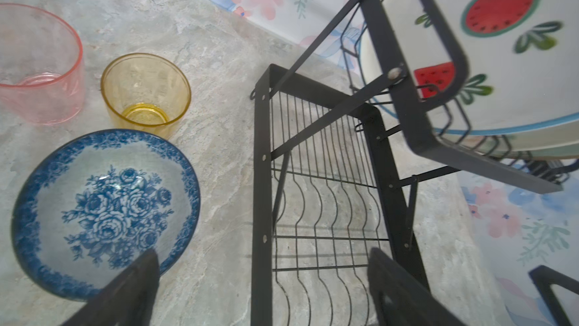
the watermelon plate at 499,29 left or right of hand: Right.
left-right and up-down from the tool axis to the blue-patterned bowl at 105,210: Left 13.7 cm and down 5.8 cm.
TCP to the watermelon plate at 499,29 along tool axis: 11.1 cm.
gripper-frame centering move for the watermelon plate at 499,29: Right 17.2 cm and up 7.8 cm.
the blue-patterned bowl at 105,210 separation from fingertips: 17.2 cm.
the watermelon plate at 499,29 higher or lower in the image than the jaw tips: Higher.
